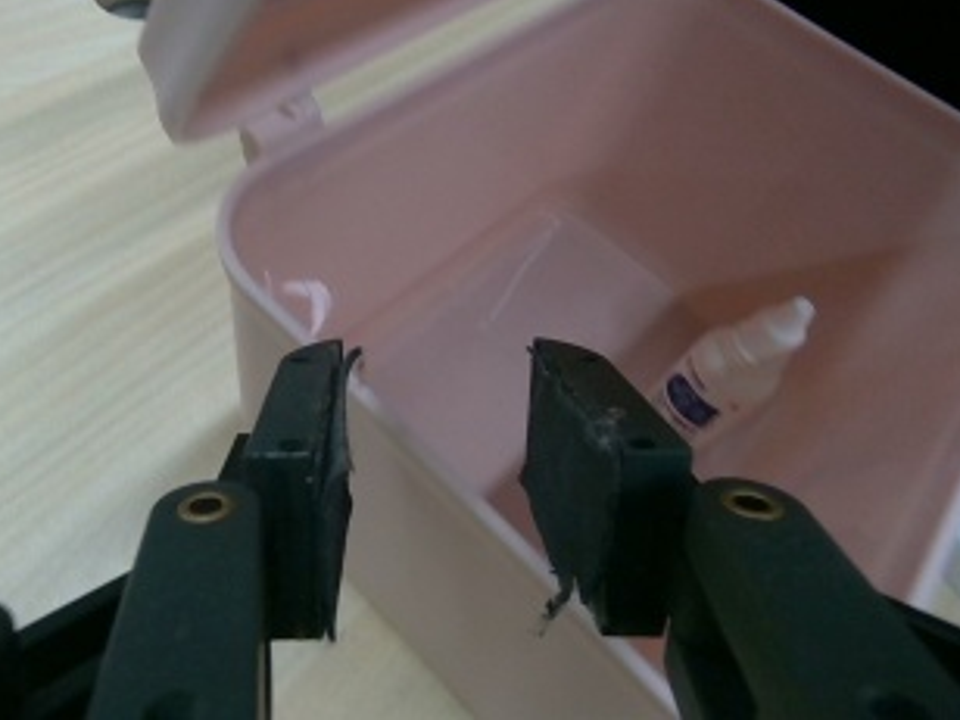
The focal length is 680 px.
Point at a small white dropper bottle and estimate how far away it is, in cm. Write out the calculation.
Position in the image: (724, 378)
Opposite edges: (709, 331), (771, 392)
Apparent size = √((771 - 709)² + (392 - 331)²) = 87 px
Physical size ≈ 2.9 cm
Distance from the camera = focal length × physical size / apparent size = 680 × 2.9 / 87 = 22.7 cm
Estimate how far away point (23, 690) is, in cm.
6.0
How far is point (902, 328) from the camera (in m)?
0.236
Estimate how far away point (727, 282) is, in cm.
29.9
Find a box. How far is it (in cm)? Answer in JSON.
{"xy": [665, 166], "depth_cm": 29.1}
